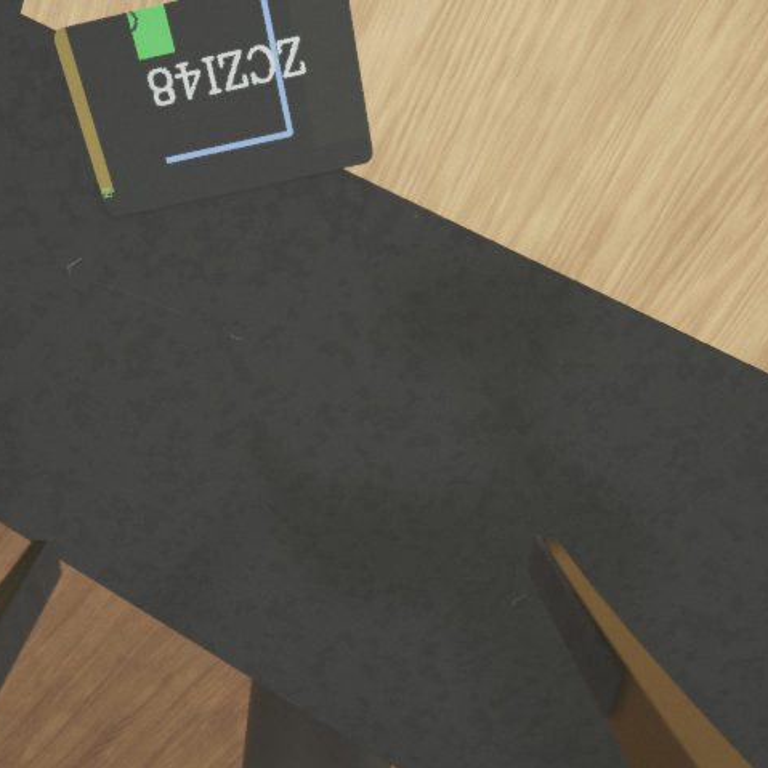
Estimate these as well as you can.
**find the forward offset of point x=385, y=717 from the fingertips along the gripper's axis
Reply in plain English.**
The remaining forward travel before the fingers are even with point x=385, y=717 is 108 millimetres.

**Tell me which way, left or right, the TCP should go for the card at pixel x=215, y=97. Reply in plain English.**
Relative to my fingers, the card at pixel x=215, y=97 is on my left.

**how far is the hand from point x=557, y=71 at the finger tips
Reply in plain English.**
From the end effector fingertips to point x=557, y=71 it is 163 millimetres.

**Going 280 millimetres along the direction the fingers point: short of the card at pixel x=215, y=97 still? Yes or no?**
no

**In the left-right direction, how far is point x=385, y=717 from the fingers? Reply in plain English.**
Taken left-right from the claw, point x=385, y=717 is located 38 millimetres right.

